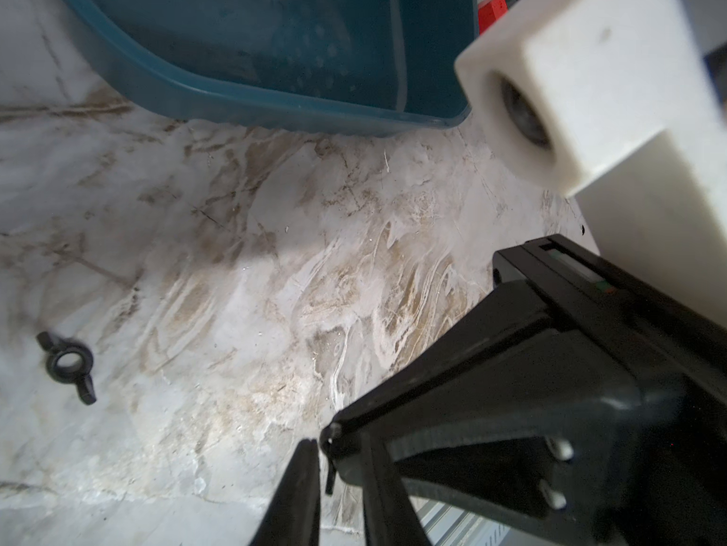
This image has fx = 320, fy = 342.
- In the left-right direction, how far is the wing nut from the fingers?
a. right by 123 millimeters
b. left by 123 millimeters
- b
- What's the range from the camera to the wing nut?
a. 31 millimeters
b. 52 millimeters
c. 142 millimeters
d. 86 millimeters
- c
